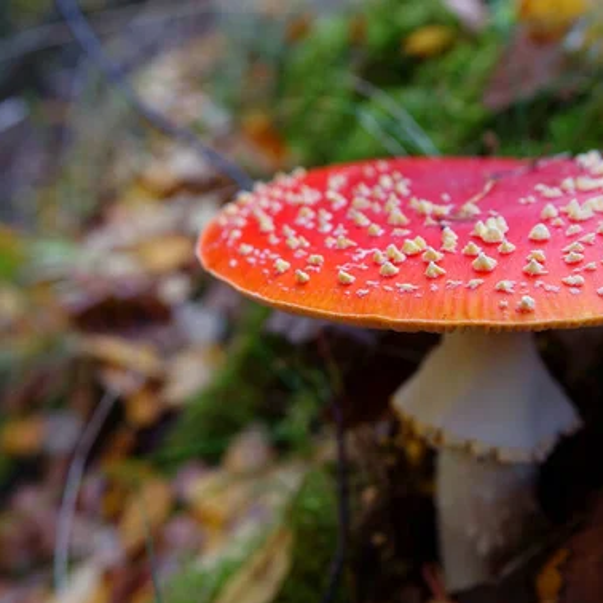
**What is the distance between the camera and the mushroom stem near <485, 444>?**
19.4 cm

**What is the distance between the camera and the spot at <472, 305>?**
14.6 cm

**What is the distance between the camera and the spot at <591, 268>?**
14.9 cm

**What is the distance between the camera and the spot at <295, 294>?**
15.6 cm

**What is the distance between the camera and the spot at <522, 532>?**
21.1 cm

